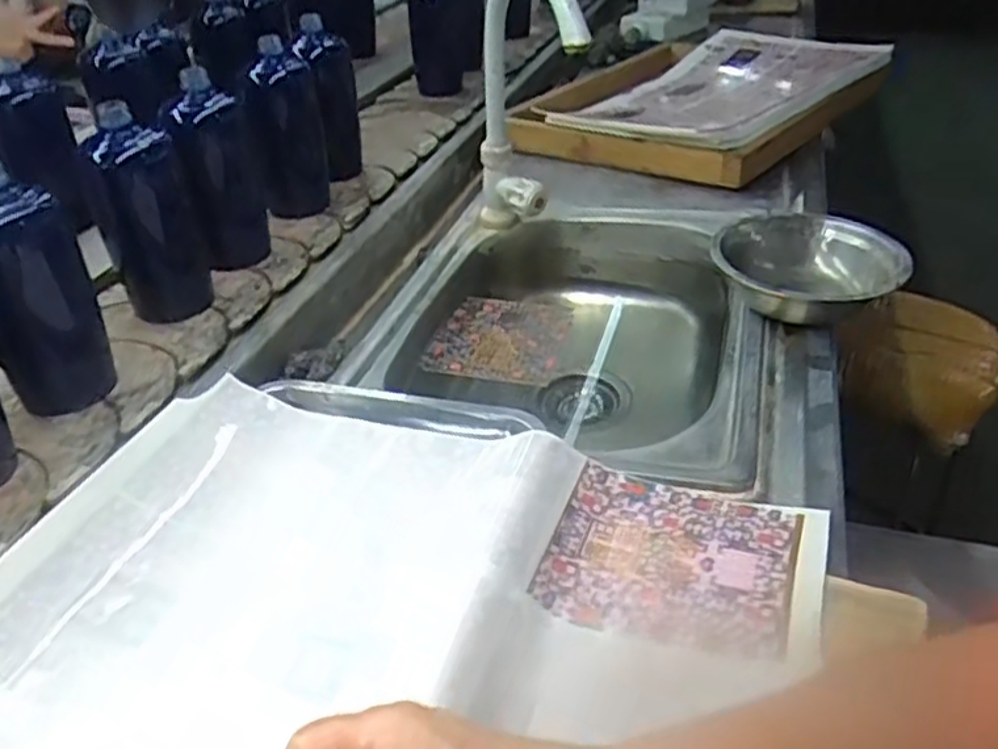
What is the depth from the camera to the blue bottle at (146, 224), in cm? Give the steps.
Edge pixels: (108, 101), (179, 321)
Real span parallel to the image plane ≈ 21.3 cm
Apparent span = √((179 - 108)² + (321 - 101)²) = 231 px
Focal length ≈ 810 px
Distance from the camera = focal length · real span / apparent span = 810 · 21.3 / 231 = 74.7 cm
